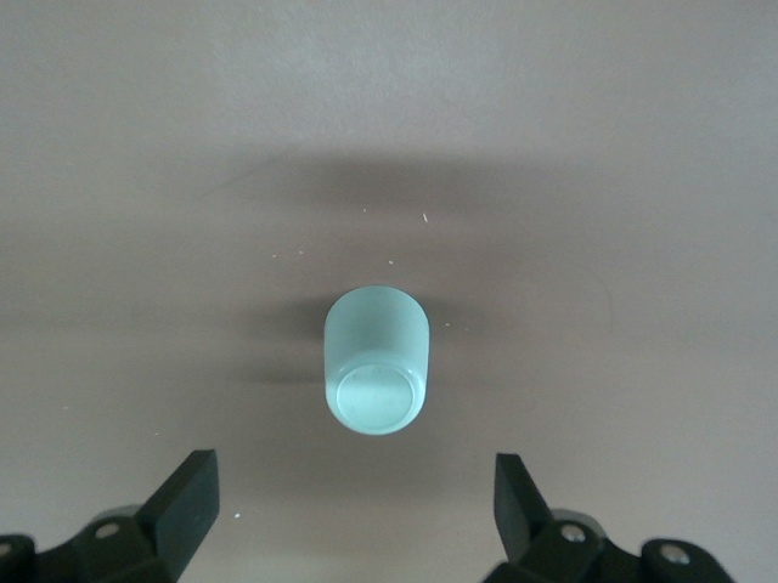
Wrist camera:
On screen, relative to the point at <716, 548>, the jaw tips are higher.
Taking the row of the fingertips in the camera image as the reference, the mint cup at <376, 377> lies above it.
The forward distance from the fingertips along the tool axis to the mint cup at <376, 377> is 92 millimetres.
